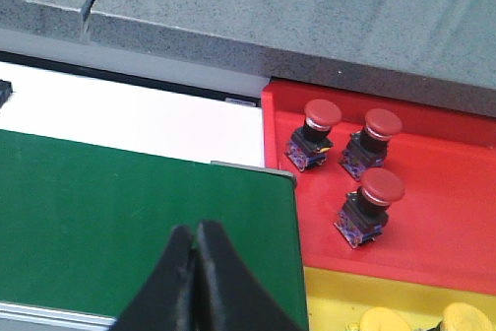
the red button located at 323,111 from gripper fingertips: 0.40m
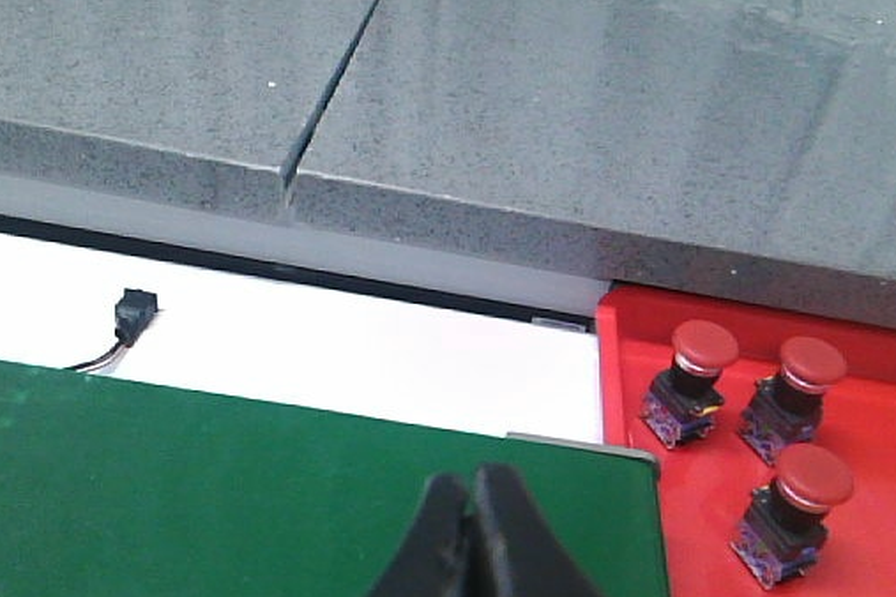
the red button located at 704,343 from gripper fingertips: 0.40m
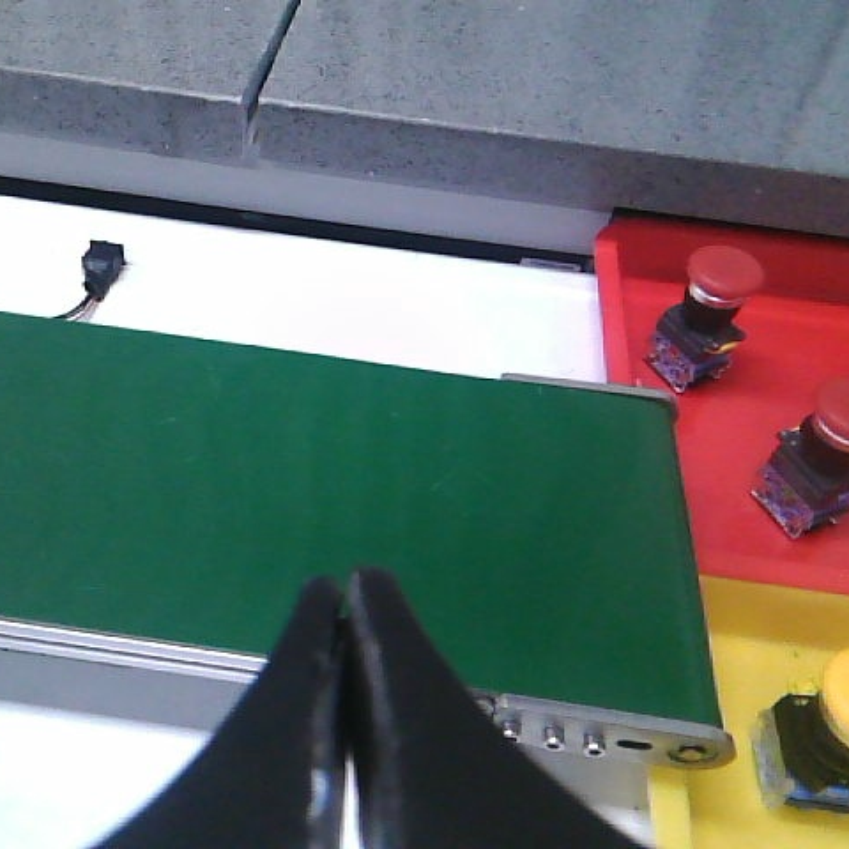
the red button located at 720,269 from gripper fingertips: 0.39m
